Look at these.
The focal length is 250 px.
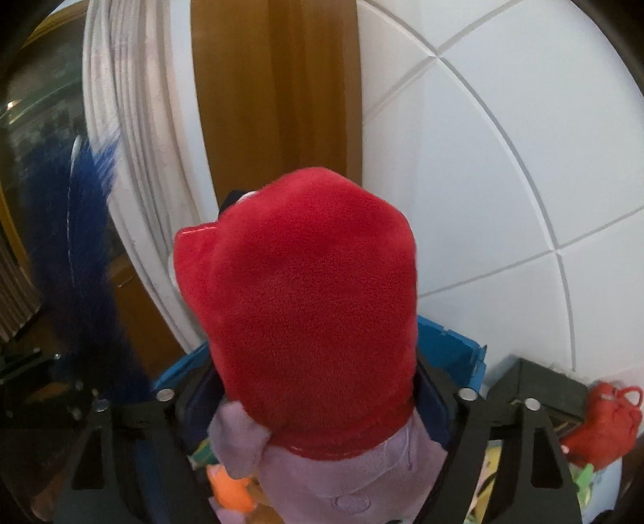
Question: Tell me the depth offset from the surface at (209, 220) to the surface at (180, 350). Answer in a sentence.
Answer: Measured from the camera, the surface at (180, 350) sits behind the surface at (209, 220) by 0.308 meters.

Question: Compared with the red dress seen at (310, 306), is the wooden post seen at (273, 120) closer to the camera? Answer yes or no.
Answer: No.

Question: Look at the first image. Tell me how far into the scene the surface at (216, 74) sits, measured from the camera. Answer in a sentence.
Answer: Measured from the camera, the surface at (216, 74) is 0.398 meters away.

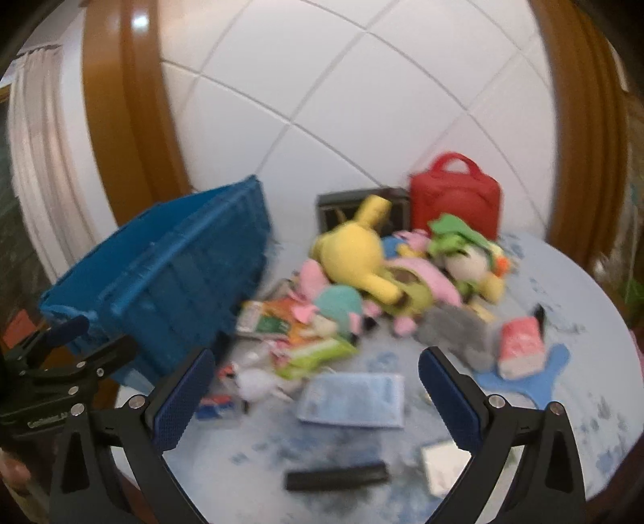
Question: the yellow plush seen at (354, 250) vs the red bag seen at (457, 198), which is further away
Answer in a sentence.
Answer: Given the yellow plush seen at (354, 250) and the red bag seen at (457, 198), the farther one from the lens is the red bag.

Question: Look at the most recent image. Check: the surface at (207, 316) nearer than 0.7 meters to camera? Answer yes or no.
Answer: Yes.

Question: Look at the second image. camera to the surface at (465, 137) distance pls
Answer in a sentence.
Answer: The distance from the camera to the surface at (465, 137) is 0.626 meters.

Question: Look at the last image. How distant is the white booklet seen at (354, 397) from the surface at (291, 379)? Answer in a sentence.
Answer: A straight line from the surface at (291, 379) to the white booklet seen at (354, 397) would be 0.110 meters long.

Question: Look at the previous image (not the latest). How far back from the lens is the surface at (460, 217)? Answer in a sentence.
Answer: The range from the camera to the surface at (460, 217) is 0.429 meters.

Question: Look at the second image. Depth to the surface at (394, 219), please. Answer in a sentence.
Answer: The camera is separated from the surface at (394, 219) by 0.695 meters.

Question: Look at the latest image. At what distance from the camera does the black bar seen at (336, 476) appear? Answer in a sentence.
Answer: The black bar seen at (336, 476) appears at a camera distance of 0.260 meters.

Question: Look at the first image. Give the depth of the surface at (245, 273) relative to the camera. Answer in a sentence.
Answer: Measured from the camera, the surface at (245, 273) is 0.073 meters away.

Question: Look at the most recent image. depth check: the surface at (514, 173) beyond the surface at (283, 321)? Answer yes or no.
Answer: Yes.

